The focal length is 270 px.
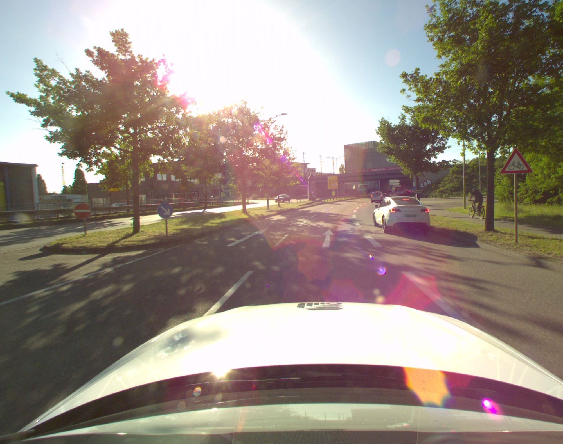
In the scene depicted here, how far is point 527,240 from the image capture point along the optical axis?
7560mm

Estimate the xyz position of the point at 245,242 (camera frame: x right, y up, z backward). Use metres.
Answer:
(-1.18, -0.70, -9.93)

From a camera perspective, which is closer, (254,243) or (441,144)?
(254,243)

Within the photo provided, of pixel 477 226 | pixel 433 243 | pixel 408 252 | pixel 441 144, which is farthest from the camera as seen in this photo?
pixel 441 144

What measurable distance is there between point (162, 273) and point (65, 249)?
496 cm

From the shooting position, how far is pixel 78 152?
1008cm

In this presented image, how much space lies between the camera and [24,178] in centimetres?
3300

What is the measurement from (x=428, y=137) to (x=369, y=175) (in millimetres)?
59444

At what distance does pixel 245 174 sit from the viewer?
2089cm

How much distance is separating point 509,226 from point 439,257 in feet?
24.0

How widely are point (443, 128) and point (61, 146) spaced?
13337 mm

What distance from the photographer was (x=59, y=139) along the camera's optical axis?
9414mm

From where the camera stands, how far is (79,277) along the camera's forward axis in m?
6.16

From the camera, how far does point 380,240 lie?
973 centimetres

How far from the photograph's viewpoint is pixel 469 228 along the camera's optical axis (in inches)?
410

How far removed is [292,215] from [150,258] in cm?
1596

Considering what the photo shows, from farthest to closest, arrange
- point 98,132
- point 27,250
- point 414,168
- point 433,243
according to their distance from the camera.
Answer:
point 414,168 → point 27,250 → point 98,132 → point 433,243

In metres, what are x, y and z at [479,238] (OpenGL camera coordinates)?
(6.61, -0.56, -8.39)

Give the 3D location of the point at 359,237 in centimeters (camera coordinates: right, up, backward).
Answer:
(317, -58, -1062)

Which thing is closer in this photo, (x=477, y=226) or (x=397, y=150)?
(x=477, y=226)

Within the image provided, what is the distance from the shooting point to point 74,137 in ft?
30.2

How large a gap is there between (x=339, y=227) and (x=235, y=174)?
10.1 m
